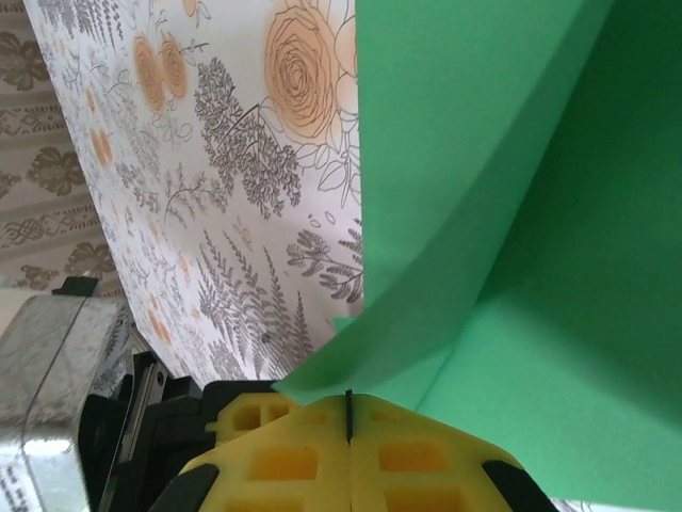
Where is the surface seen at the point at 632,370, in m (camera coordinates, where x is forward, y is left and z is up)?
(0.080, -0.056, -0.022)

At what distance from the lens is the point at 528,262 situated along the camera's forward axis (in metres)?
0.09

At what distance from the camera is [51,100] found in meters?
0.56

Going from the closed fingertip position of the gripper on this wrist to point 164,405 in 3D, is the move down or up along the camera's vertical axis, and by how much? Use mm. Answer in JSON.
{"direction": "down", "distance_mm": 19}

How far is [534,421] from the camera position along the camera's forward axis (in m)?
0.10

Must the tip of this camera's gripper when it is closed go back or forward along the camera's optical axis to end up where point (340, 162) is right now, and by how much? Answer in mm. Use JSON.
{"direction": "forward", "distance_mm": 37}

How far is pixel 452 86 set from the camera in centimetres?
9.0

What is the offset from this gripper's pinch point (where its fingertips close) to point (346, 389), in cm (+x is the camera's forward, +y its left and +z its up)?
(0.4, 0.1, 0.4)

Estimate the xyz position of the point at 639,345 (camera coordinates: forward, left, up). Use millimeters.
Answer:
(77, -56, -17)

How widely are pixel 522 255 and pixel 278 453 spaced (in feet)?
0.21

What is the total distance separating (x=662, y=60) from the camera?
63 mm

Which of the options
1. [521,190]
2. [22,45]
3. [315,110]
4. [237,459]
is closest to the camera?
[237,459]

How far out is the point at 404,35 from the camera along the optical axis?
0.10 meters

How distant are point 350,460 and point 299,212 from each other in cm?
10.8

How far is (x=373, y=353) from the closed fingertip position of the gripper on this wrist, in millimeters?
15

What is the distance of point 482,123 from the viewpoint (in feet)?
0.28

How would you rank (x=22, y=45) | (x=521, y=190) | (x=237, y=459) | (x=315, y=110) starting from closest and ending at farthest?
(x=237, y=459)
(x=521, y=190)
(x=315, y=110)
(x=22, y=45)

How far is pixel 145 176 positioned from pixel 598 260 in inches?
12.11

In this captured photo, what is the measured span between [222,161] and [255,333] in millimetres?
99

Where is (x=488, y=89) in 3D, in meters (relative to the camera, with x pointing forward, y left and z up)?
(0.084, -0.029, 0.034)

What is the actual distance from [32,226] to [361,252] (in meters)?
0.63

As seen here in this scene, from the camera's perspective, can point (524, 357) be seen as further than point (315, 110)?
No

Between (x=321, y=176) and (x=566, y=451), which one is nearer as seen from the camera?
(x=566, y=451)

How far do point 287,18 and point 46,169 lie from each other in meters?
0.60

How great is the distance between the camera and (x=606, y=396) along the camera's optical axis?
8.5 centimetres

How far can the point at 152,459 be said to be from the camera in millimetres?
136

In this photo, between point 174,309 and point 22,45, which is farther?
point 22,45
